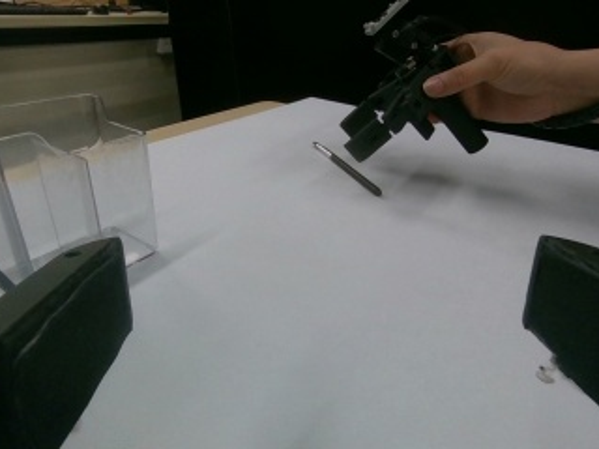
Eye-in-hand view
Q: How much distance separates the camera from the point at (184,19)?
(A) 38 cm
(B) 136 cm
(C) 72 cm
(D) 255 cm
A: (B)
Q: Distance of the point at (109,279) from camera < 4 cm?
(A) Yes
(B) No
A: (B)
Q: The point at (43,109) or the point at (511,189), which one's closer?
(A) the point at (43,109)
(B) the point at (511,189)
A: (A)
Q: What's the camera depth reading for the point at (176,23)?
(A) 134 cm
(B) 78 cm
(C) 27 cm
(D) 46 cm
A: (A)
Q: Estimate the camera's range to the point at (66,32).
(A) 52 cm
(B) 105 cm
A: (B)
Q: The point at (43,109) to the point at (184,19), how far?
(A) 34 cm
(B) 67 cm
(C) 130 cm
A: (C)
